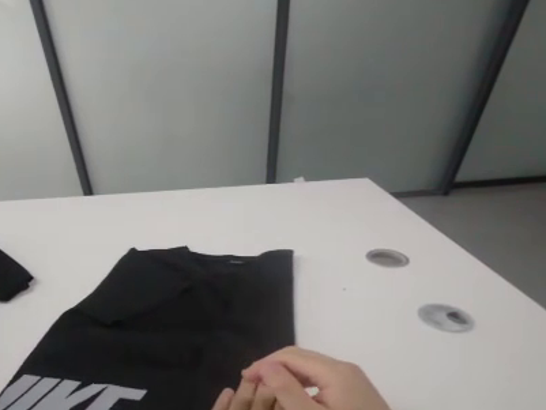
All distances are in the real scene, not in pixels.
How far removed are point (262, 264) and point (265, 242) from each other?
10.9cm

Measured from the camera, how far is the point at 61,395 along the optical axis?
1.464ft

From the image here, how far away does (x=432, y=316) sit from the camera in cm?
65.3

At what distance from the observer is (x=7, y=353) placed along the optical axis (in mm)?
496

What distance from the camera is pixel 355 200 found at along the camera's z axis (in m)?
1.030

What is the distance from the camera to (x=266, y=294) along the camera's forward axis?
64.7cm

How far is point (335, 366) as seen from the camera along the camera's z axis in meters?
0.364

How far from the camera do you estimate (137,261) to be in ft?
2.335

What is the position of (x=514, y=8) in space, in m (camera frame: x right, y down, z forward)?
(1.008, -1.128, 2.219)

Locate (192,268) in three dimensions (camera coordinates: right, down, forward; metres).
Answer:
(-0.134, 0.141, 0.694)

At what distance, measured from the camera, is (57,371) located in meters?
0.479

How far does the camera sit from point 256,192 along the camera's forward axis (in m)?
1.064

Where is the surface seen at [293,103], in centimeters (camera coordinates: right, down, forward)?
(7.9, -65.4, 220.4)

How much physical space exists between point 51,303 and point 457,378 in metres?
0.556

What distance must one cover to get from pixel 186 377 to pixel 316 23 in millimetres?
2023
